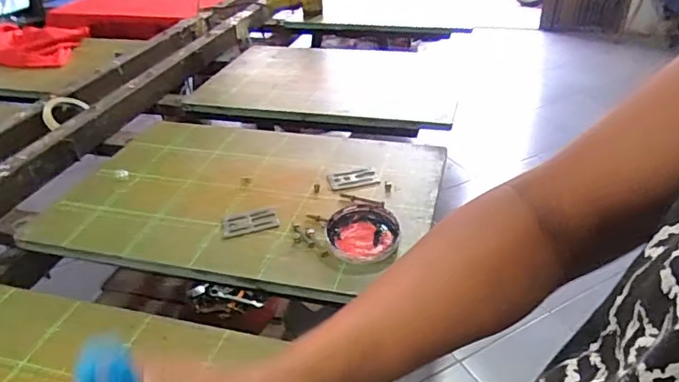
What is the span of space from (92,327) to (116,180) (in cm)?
35.1

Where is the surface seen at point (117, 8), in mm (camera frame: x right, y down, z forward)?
(-871, -717, 2067)

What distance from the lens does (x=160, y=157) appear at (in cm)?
94.7

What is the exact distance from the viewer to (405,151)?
3.061 feet

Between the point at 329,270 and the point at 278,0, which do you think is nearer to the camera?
the point at 329,270

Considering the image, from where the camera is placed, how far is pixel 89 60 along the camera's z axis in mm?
1457

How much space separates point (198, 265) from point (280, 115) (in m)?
0.510

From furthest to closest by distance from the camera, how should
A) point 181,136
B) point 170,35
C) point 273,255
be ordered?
point 170,35 → point 181,136 → point 273,255

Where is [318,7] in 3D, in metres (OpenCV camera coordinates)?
(-0.073, -0.624, 1.791)

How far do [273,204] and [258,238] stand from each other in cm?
10.0

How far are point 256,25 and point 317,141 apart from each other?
840 mm

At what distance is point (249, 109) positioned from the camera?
44.69 inches

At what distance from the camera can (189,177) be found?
895 millimetres

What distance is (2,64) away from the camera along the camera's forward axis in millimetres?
1362

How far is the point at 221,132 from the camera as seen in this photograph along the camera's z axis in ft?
3.313

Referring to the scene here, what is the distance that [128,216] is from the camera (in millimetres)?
807

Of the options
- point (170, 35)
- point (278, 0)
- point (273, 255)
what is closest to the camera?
point (273, 255)

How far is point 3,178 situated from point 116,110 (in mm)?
334

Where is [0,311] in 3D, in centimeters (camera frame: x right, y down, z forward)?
(-41.7, 14.8, 64.7)

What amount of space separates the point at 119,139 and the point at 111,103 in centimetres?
11.9

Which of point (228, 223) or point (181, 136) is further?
point (181, 136)

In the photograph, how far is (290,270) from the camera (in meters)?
0.690

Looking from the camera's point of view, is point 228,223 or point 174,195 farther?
point 174,195
